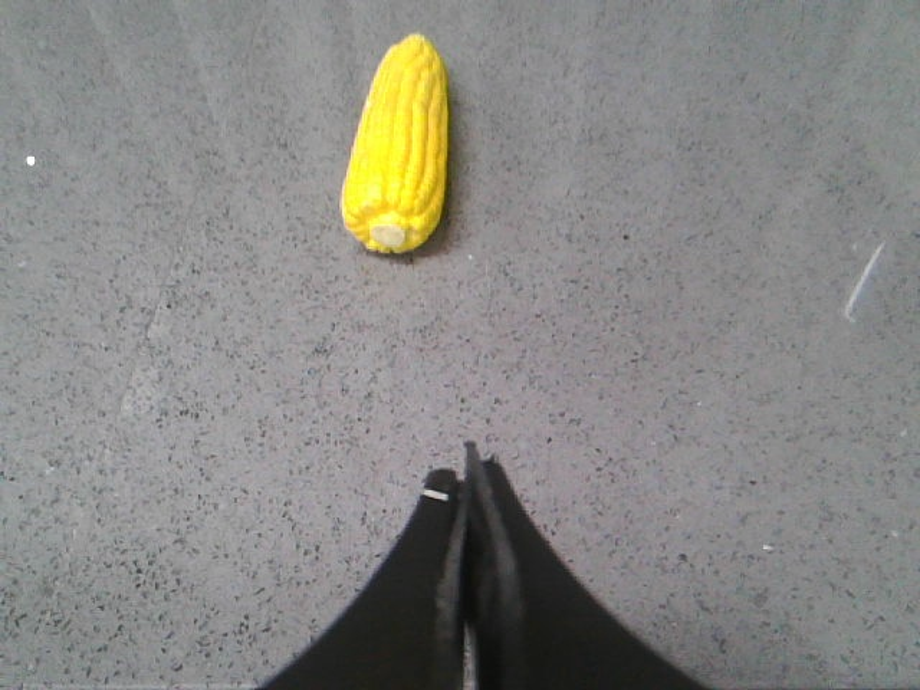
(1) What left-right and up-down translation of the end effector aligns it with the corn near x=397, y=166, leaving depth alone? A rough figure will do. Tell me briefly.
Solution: It needs 3 centimetres left and 2 centimetres up.
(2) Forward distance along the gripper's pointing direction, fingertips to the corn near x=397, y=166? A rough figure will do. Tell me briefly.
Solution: 26 centimetres or so.
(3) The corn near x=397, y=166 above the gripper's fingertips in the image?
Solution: Yes.
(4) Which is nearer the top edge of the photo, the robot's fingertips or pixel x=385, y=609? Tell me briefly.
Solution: The robot's fingertips are nearer the top of the photo than pixel x=385, y=609.
